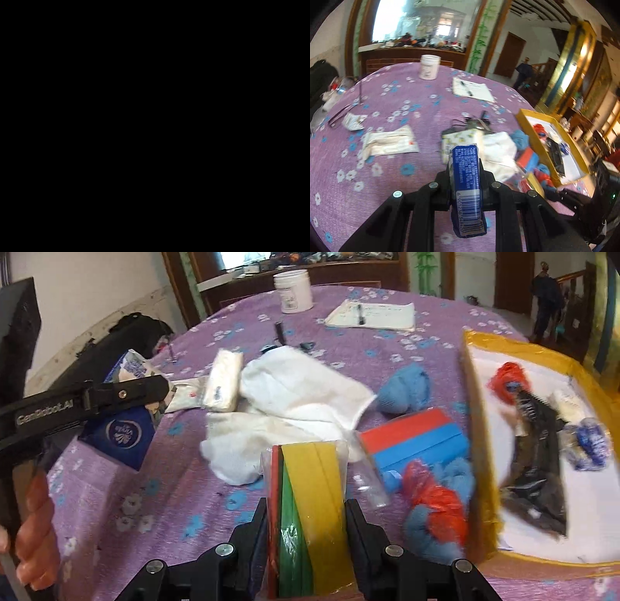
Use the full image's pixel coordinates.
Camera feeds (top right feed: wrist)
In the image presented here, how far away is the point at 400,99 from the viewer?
33.0 cm

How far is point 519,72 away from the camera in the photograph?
8.807ft

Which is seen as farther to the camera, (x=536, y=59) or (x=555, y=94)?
(x=536, y=59)

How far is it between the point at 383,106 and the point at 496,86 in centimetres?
60.8

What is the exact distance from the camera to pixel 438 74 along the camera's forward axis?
0.552 meters

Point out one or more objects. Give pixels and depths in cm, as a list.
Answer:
- barcode [468,206]: 6.8 cm

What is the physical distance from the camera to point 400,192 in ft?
0.208

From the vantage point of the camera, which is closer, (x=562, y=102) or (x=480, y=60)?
(x=480, y=60)

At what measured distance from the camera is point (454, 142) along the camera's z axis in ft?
0.632

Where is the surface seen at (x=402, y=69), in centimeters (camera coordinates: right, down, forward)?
(-31.6, -31.2, 48.8)

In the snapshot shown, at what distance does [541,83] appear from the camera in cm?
287.6

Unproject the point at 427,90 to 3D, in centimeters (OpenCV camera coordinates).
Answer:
(-13.8, -14.8, 40.8)

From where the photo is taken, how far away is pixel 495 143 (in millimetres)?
191

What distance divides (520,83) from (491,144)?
11.139 ft

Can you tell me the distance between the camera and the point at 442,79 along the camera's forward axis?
523 mm

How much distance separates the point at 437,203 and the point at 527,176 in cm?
16.1

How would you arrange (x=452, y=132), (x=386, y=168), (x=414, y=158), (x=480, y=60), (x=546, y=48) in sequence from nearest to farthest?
(x=386, y=168)
(x=414, y=158)
(x=452, y=132)
(x=480, y=60)
(x=546, y=48)

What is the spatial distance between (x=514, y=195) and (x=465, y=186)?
0.115ft
